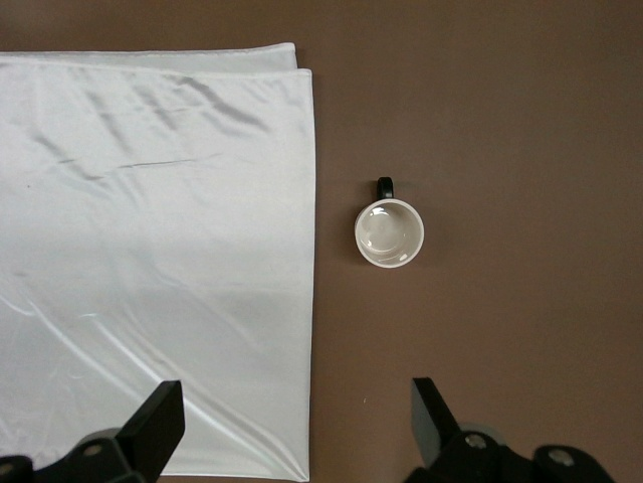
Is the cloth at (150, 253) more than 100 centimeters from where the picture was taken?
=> no
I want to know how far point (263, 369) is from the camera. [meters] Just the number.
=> 0.65
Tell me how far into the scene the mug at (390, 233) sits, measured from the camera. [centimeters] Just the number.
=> 62
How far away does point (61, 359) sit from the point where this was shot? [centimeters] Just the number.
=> 65
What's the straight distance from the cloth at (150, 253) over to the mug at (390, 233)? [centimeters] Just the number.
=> 39
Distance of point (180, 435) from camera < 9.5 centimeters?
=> no
